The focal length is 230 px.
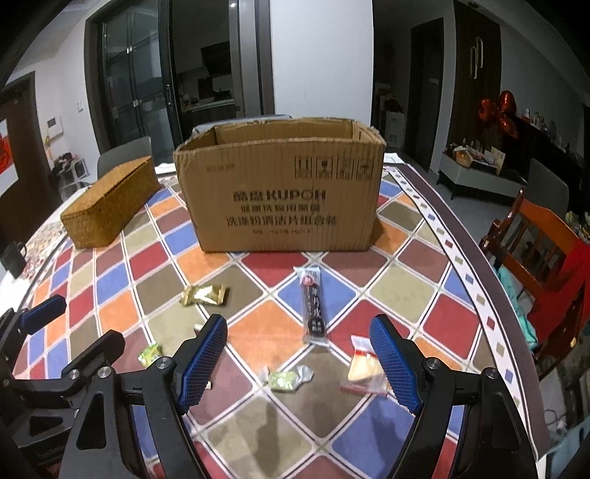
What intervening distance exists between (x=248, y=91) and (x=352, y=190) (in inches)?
58.34

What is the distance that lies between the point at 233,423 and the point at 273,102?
1.451m

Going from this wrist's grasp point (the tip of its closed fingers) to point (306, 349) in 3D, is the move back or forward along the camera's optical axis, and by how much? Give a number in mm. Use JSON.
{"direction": "forward", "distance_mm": 75}

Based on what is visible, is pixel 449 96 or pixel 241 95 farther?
pixel 449 96

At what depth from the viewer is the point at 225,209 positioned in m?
0.255

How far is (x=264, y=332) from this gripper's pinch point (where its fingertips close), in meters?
0.106

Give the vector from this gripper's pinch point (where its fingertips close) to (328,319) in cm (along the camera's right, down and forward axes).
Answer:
(3.0, 3.2, 10.0)

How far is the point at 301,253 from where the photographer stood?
11.98 inches

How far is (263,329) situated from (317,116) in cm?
134.4

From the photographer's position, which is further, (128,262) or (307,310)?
(128,262)

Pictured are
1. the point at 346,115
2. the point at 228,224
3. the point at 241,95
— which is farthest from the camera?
the point at 241,95

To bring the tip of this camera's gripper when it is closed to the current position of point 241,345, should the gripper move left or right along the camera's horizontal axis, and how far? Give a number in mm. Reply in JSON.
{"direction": "left", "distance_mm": 57}

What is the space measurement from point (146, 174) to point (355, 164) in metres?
0.497

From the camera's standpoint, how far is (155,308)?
0.238m

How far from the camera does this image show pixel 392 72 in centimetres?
257.2

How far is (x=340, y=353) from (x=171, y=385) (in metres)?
0.168

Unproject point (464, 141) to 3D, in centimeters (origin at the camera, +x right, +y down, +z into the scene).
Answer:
(173.7, -117.8, 169.8)

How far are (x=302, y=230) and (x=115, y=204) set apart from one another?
39.2 centimetres

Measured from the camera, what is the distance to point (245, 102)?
4.295 feet

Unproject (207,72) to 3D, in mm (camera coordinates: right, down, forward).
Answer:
(-1444, -2879, 2520)

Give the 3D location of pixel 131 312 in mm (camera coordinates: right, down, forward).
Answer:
(-218, 76, 231)

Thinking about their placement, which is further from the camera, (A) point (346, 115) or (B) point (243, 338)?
(A) point (346, 115)

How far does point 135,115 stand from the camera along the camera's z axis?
1179 mm

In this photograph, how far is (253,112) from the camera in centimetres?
131.0

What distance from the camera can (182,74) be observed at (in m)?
2.404

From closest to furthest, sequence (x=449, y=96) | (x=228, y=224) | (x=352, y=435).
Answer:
(x=352, y=435), (x=228, y=224), (x=449, y=96)

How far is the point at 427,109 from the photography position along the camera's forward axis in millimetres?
2113
